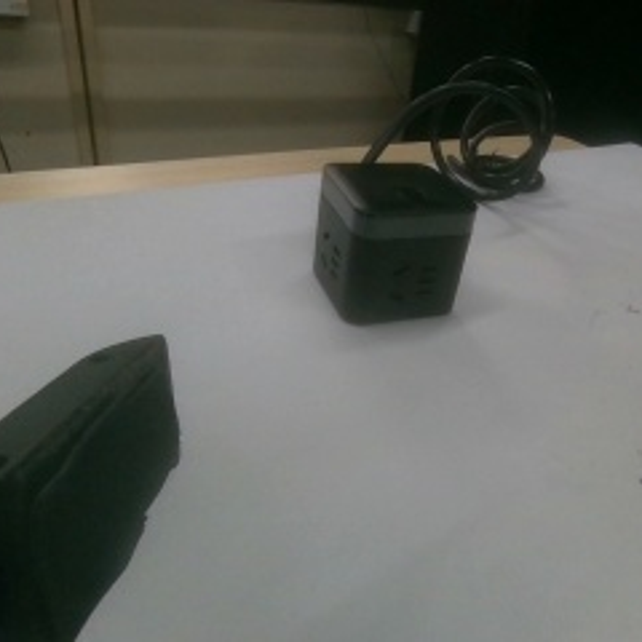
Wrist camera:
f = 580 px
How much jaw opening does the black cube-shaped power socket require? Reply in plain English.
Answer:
7.2 centimeters wide.
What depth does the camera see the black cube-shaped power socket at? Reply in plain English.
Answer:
Maybe 24.4 centimeters.
